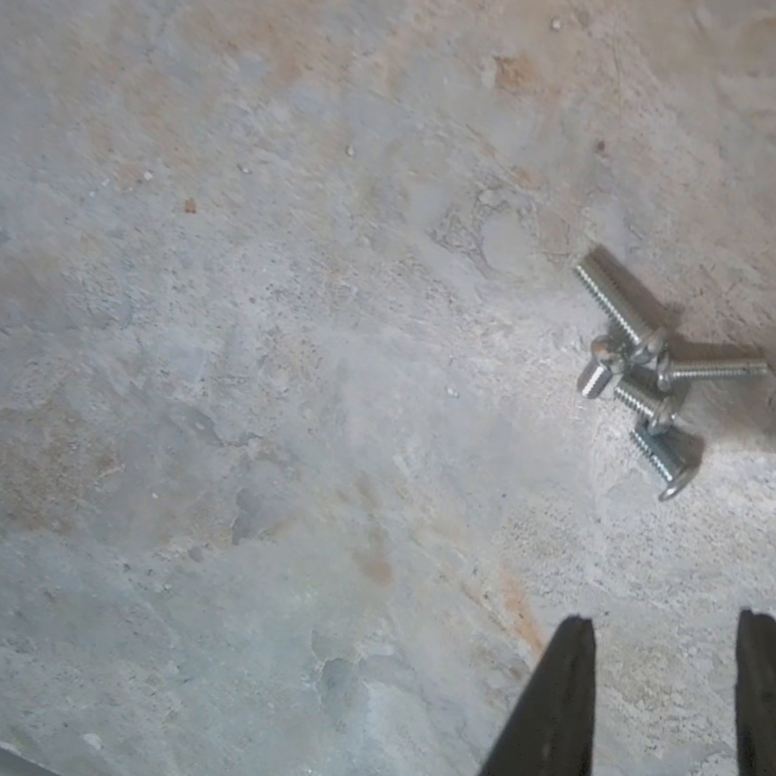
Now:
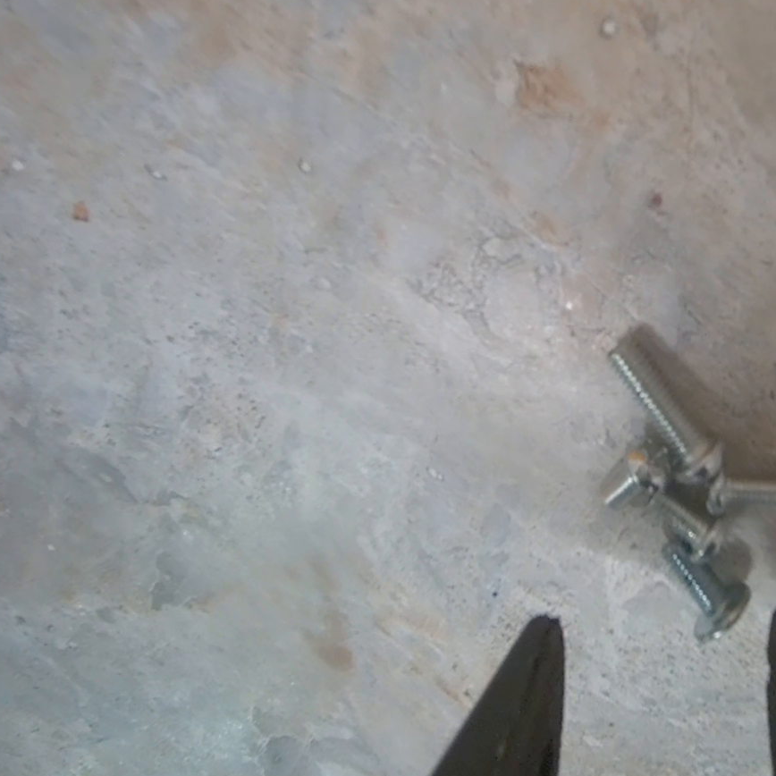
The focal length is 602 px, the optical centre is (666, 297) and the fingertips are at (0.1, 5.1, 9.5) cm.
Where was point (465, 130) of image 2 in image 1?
[461, 110]
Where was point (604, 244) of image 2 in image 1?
[566, 185]
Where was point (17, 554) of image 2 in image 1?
[128, 505]
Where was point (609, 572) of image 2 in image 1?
[592, 465]
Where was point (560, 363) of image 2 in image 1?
[542, 284]
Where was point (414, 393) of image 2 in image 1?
[433, 323]
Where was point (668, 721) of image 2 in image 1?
[653, 604]
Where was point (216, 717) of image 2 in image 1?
[281, 645]
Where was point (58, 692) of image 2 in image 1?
[153, 636]
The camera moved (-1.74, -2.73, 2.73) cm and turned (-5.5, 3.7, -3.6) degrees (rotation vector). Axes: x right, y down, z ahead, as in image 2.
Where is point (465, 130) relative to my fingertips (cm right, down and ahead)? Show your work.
Match in image 1: (461, 110)
Lens distortion: small
Corrected for the turn = (461, 110) rotated by (5.5, -3.7, 3.6) degrees = (423, 24)
Parallax in y = 24 - 130 = -106 px
Pixels from centre = 24 - 297 = -273 px
Depth = (focal length * move down - pixels from centre * move ahead) / parallax = (602 * (-2.73) - (-273) * 2.73) / (-106) = (-1643.46 - (-745.29)) / (-106) = -898.17 / (-106) = 8.5 cm
Right of the camera = (x - centre x) * depth / focal length = (465 - 666) * 8.5 / 602 = -2.8 cm
Down from the camera = (y - centre y) * depth / focal length = (130 - 297) * 8.5 / 602 = -2.4 cm
Offset = (right, down, depth) - fingertips = (-2.8, -2.4, 8.5) - (0.1, 5.1, 9.5) = (-2.9, -7.5, -1.0) cm
Is that point where the fingertips would close? no
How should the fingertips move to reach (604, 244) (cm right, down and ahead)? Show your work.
Match in image 1: (566, 185)
Lens distortion: small
Corrected for the turn = (566, 185) rotated by (5.5, -3.7, 3.6) degrees = (532, 114)
Parallax in y = 114 - 244 = -130 px
Pixels from centre = 114 - 297 = -183 px
Depth = (focal length * move down - pixels from centre * move ahead) / parallax = (602 * (-2.73) - (-183) * 2.73) / (-130) = (-1643.46 - (-499.59)) / (-130) = -1143.87 / (-130) = 8.8 cm
Right of the camera = (x - centre x) * depth / focal length = (604 - 666) * 8.8 / 602 = -0.9 cm
Down from the camera = (y - centre y) * depth / focal length = (244 - 297) * 8.8 / 602 = -0.8 cm
Offset = (right, down, depth) - fingertips = (-0.9, -0.8, 8.8) - (0.1, 5.1, 9.5) = (-1.0, -5.9, -0.7) cm
Is that point where the fingertips would close? no
